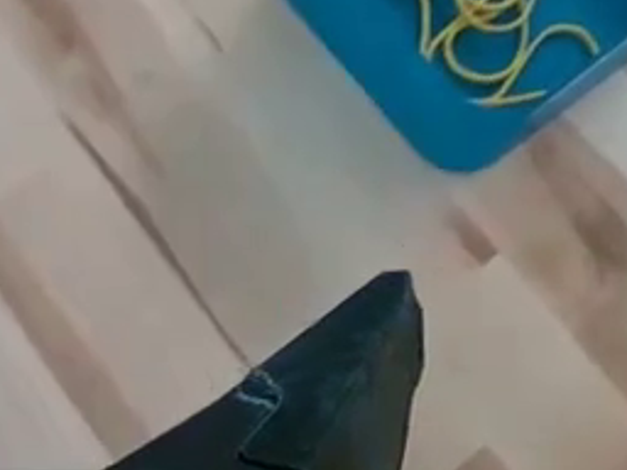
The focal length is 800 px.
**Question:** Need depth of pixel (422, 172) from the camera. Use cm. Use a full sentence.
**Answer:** The distance from the camera to pixel (422, 172) is 27.4 cm.

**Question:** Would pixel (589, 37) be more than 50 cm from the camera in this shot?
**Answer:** no

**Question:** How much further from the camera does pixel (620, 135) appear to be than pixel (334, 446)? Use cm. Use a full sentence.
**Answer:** Relative to pixel (334, 446), pixel (620, 135) is further back by 21.3 cm.

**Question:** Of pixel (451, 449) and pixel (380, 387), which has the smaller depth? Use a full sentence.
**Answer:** Of pixel (451, 449) and pixel (380, 387), the camera is closer to pixel (380, 387).

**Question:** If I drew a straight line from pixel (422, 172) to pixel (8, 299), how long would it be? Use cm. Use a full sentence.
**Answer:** Measured point to point, pixel (422, 172) and pixel (8, 299) are 13.3 cm apart.

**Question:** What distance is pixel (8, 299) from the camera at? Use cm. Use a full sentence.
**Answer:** Measured from the camera, pixel (8, 299) is 26.1 cm away.

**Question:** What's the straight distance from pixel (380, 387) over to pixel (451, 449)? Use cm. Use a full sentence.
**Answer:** The distance separating pixel (380, 387) and pixel (451, 449) is roughly 17.5 cm.

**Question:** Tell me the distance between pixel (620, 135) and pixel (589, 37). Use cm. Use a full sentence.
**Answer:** The distance of pixel (620, 135) from pixel (589, 37) is about 4.0 cm.

